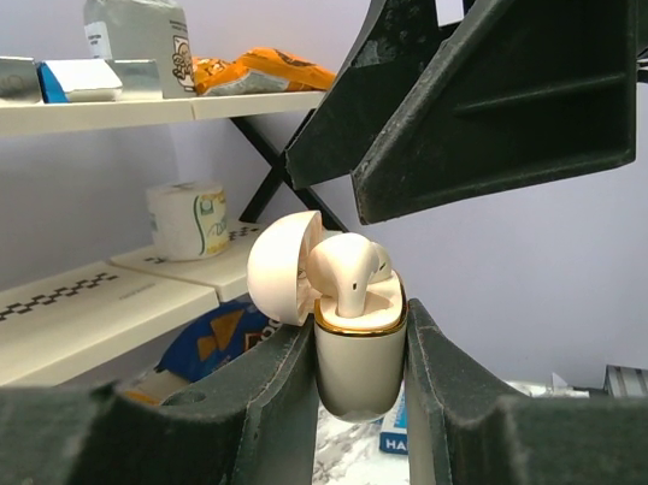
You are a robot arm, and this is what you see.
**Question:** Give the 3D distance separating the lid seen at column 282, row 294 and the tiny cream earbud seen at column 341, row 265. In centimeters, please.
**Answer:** Around 1.5 centimeters.

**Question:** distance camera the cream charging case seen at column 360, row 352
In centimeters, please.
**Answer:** I'd estimate 10.1 centimeters.

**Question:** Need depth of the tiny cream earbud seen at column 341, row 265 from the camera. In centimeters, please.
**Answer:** Approximately 11.1 centimeters.

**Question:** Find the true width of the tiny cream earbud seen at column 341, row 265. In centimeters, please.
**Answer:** roughly 1.6 centimeters

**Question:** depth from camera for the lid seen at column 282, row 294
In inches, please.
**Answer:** Around 4.2 inches.

